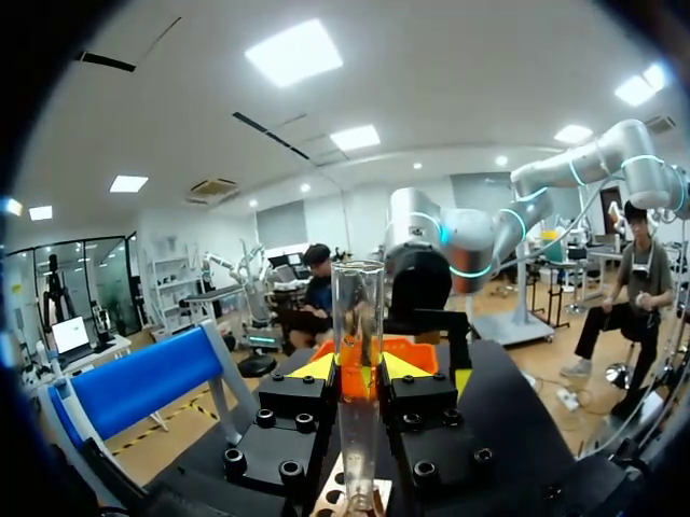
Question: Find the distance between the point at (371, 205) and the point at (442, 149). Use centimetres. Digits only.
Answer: 221.0

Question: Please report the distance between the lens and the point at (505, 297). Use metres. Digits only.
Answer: 3.196

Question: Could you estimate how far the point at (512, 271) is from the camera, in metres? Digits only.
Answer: 3.764

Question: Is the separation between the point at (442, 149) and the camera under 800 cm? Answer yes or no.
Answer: Yes.

